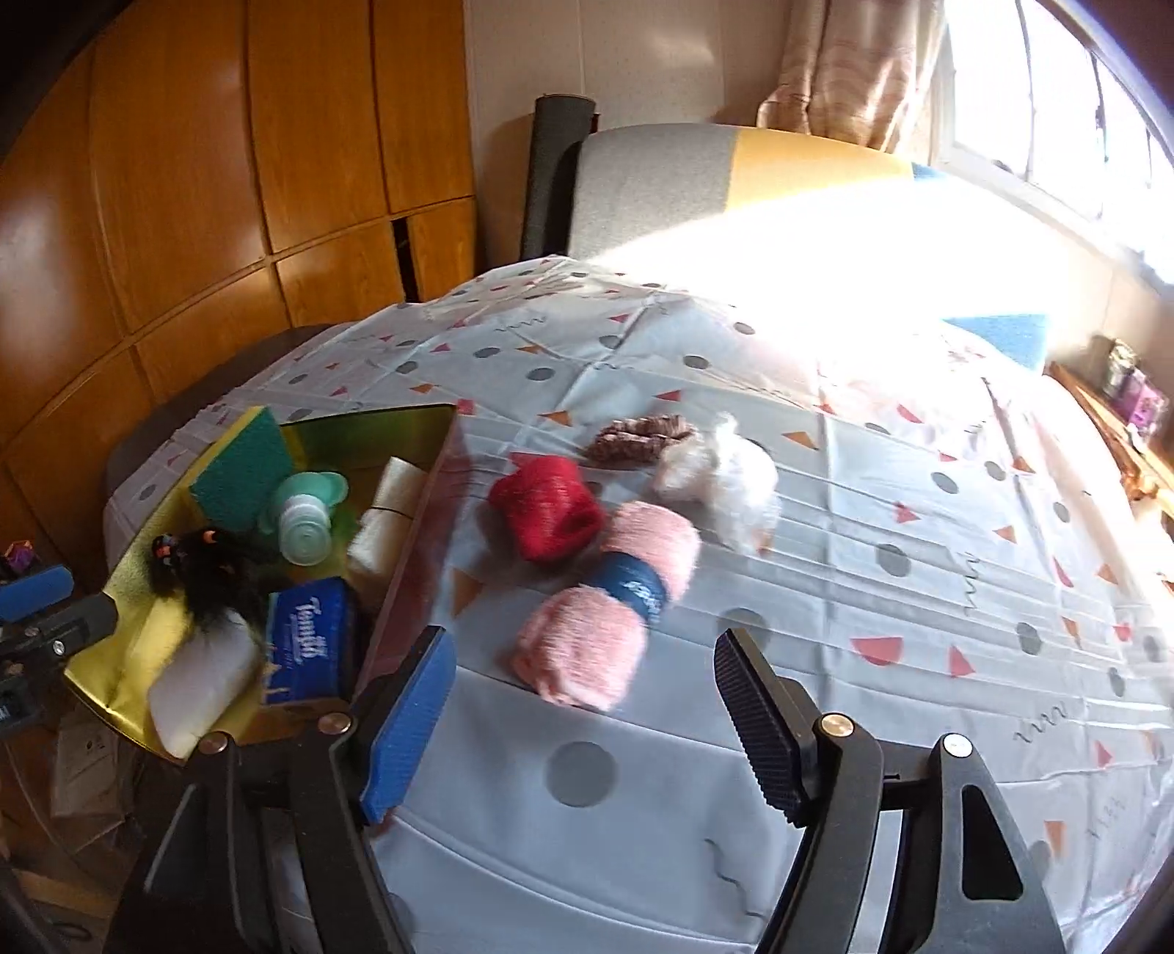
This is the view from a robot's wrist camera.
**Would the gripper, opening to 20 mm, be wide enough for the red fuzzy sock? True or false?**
false

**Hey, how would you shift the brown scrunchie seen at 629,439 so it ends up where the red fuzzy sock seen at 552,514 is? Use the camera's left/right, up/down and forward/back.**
53 mm left; 56 mm down; 60 mm back

